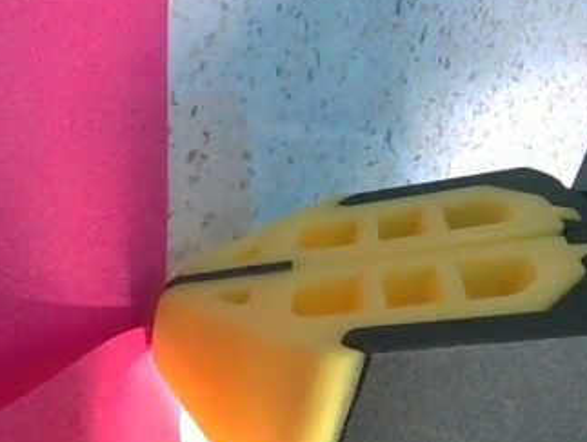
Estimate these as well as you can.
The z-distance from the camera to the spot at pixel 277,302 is 102 mm.
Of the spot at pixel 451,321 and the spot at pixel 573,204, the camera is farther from the spot at pixel 573,204.
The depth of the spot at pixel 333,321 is 96 mm.
